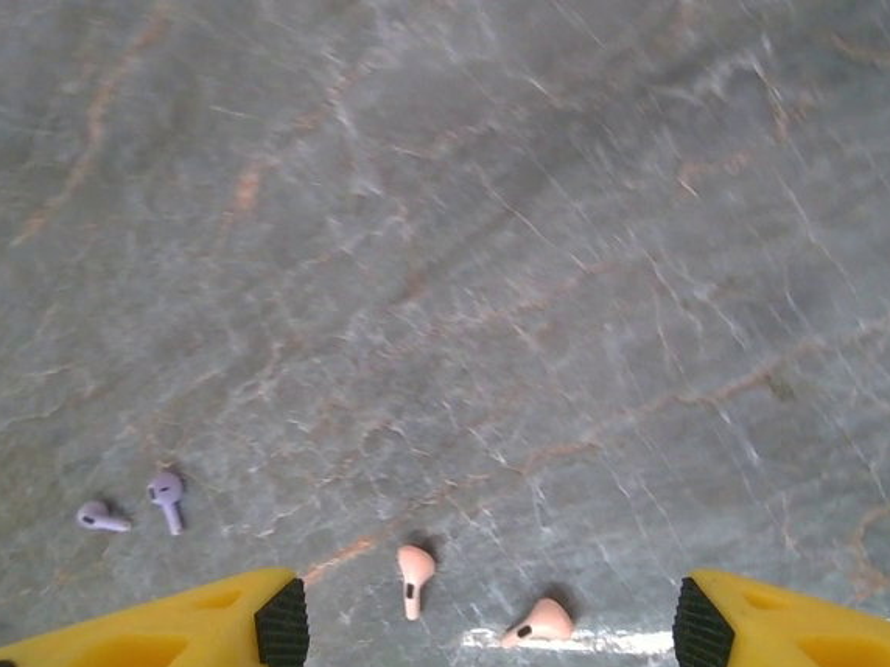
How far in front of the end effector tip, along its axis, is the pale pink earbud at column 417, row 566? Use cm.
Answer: 11.6 centimeters
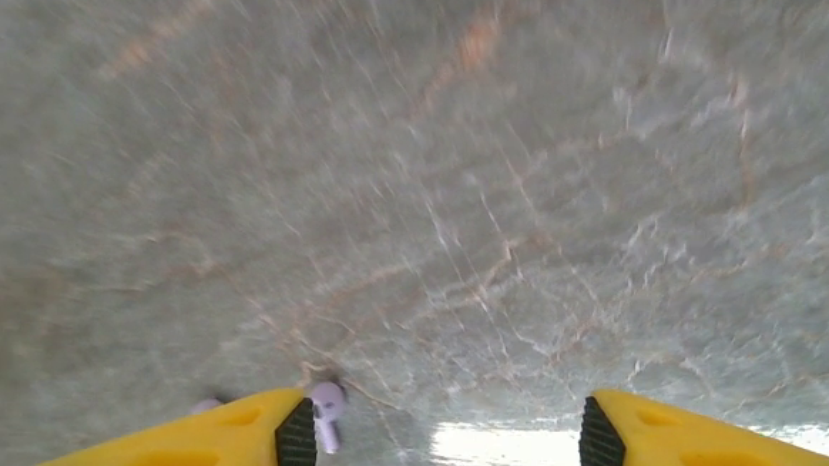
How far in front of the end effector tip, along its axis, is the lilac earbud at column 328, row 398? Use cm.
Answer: 10.2 centimeters
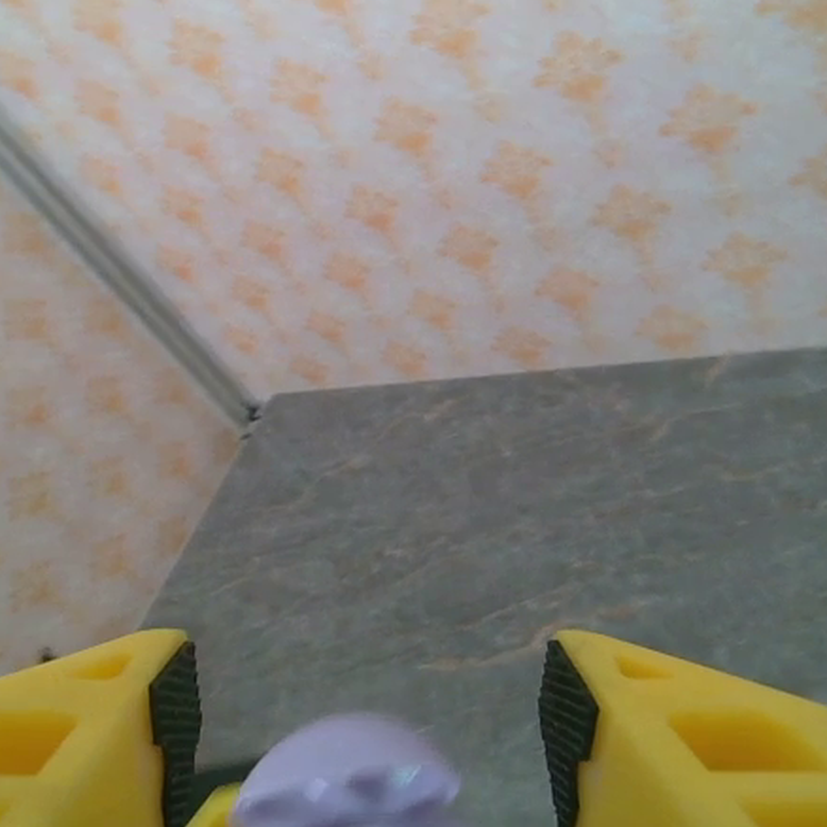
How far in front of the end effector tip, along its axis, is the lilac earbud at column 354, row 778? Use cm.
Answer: 2.8 centimeters
